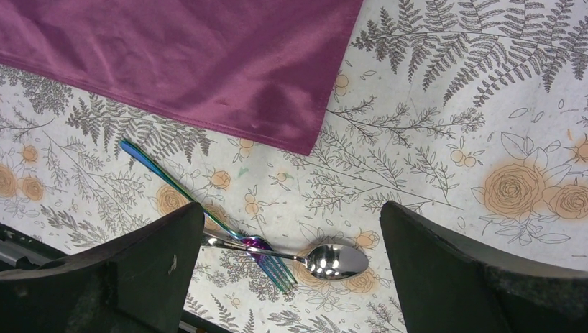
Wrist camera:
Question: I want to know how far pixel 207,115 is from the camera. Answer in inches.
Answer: Roughly 10.8 in.

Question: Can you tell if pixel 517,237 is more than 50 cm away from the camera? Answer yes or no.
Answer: no

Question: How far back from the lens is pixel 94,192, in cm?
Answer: 32.0 cm or so.

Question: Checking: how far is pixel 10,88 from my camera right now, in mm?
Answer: Close to 316 mm.

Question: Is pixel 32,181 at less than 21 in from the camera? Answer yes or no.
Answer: yes

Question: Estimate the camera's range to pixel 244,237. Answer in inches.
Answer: Close to 11.4 in.

